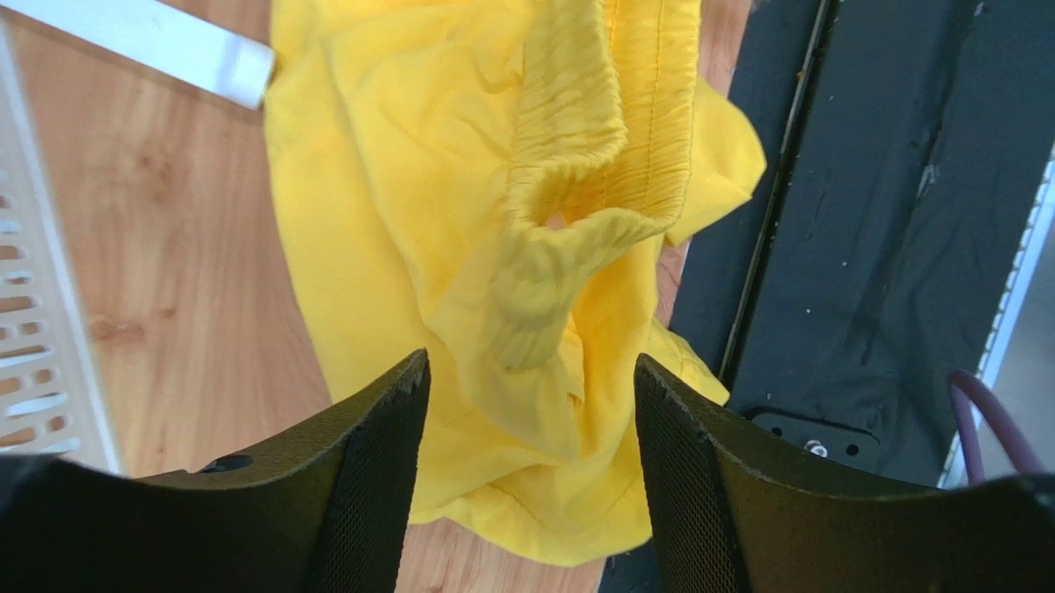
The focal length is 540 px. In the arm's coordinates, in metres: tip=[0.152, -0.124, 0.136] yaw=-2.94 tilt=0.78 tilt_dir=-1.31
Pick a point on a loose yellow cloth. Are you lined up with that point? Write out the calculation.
Loose yellow cloth: pixel (409, 185)
Going straight down, the gripper lands at: (549, 315)
Offset right in the picture ≈ -0.053 m
Offset up in the picture ≈ 0.058 m
Picture right, in the arm's axes = (cos(yaw), sin(yaw)) = (cos(-2.94), sin(-2.94)) = (-0.980, -0.200)
Picture up, in the arm's axes = (-sin(yaw), cos(yaw)) = (0.200, -0.980)
Move = offset right × picture right + offset up × picture up = -0.053 × (-0.980, -0.200) + 0.058 × (0.200, -0.980) = (0.064, -0.046) m
Goal = tip + move = (0.152, -0.124) + (0.064, -0.046) = (0.216, -0.170) m
Length of the move = √(0.064² + (-0.046)²) = 0.079 m
Lined up (within 0.02 m)? 0.079 ≥ 0.02, so no
